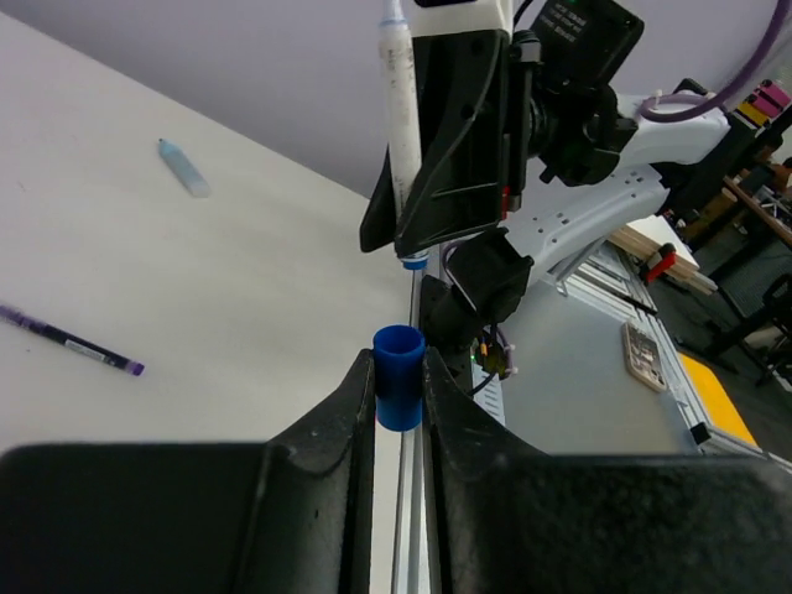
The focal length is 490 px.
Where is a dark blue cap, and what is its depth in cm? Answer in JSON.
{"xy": [399, 357], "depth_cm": 13.2}
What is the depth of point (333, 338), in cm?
52.3
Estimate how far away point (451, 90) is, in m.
0.244
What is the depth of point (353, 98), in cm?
73.7
